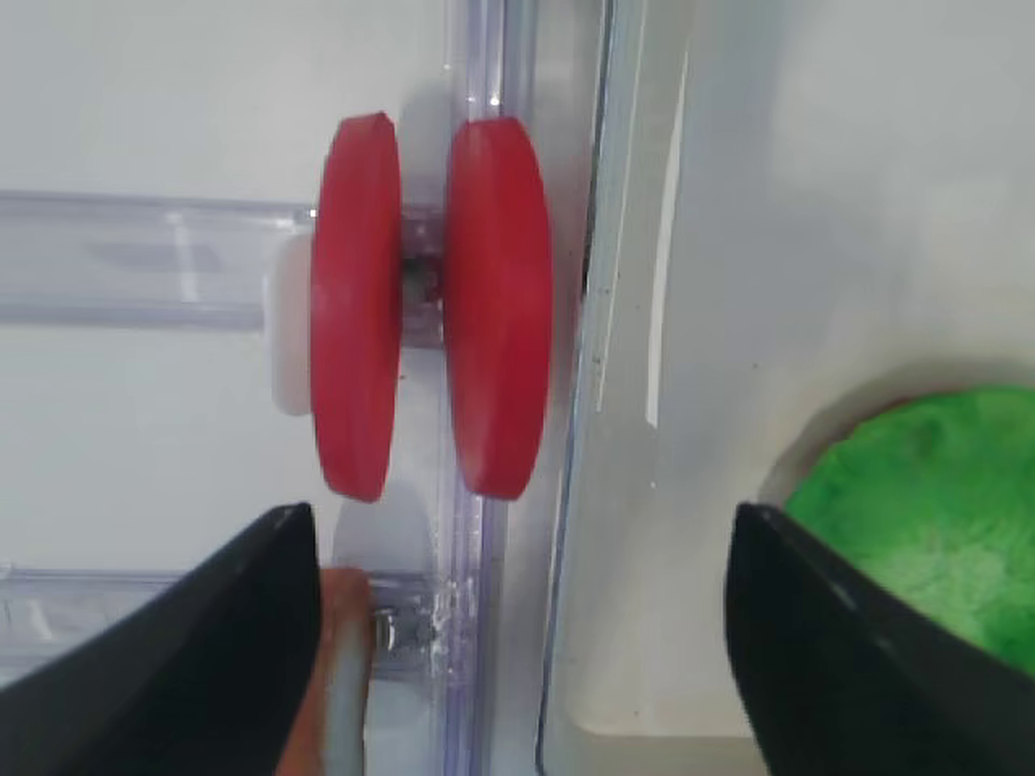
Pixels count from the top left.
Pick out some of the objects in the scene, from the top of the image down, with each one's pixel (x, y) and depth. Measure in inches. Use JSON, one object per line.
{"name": "white plastic tray", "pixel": [157, 160], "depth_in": 8.0}
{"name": "white plastic tray", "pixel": [812, 219], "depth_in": 8.4}
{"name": "red disc", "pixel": [356, 251], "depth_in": 5.2}
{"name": "red disc", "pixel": [497, 278], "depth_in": 5.5}
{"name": "green round object", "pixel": [932, 498], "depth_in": 8.8}

